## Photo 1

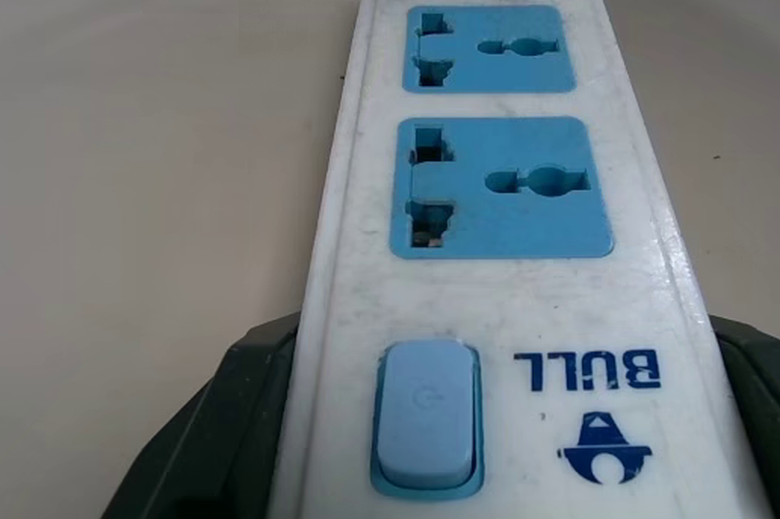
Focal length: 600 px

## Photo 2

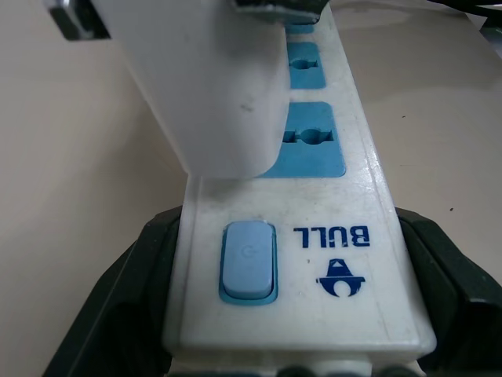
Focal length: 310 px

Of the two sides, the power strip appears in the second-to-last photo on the right.
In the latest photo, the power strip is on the right.
